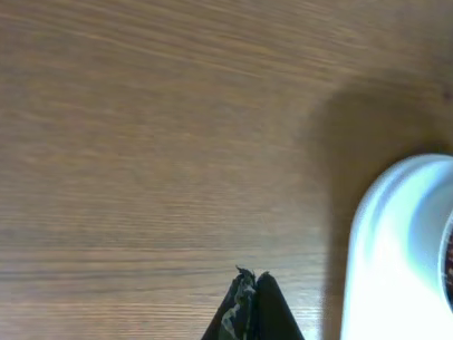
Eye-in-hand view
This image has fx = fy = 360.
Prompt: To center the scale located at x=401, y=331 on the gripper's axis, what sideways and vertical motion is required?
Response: right 114 mm / down 178 mm

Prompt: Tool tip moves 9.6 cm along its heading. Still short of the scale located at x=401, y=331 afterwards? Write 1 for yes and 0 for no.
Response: 1

